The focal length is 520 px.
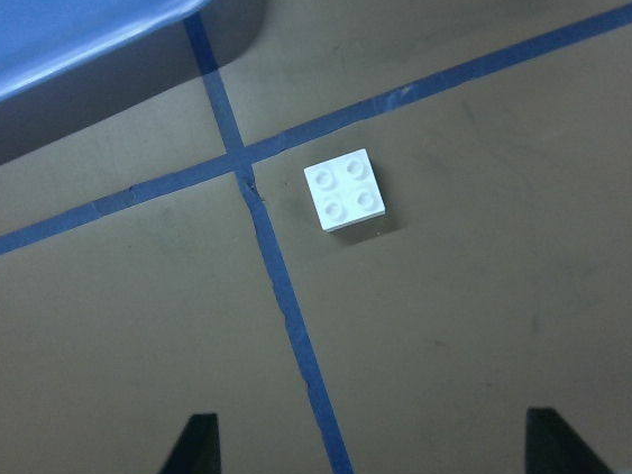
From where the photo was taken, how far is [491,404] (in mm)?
253

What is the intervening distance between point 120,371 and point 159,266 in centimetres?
5.9

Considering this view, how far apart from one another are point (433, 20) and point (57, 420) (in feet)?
0.952

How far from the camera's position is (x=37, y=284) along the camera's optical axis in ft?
0.953

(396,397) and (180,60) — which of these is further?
(180,60)

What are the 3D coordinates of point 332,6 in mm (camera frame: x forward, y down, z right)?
(273, -121, 9)

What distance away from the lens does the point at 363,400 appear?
0.262 meters

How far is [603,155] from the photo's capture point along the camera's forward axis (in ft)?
0.821

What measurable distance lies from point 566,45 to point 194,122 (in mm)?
194

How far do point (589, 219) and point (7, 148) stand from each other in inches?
12.25

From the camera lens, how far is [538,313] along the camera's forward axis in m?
0.251

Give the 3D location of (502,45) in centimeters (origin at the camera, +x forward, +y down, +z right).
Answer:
(25.9, -9.6, 9.4)

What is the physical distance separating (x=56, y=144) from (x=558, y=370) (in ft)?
0.943

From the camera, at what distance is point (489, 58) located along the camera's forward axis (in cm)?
26.0

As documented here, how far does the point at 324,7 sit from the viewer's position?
10.77 inches

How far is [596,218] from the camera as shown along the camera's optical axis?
24.9cm

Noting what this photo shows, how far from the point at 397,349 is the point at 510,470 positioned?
7.8cm

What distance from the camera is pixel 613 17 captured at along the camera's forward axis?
0.252 meters

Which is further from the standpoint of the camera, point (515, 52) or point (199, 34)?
point (199, 34)

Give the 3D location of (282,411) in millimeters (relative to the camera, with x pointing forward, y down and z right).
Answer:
(268, 89, -17)

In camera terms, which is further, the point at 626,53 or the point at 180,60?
the point at 180,60
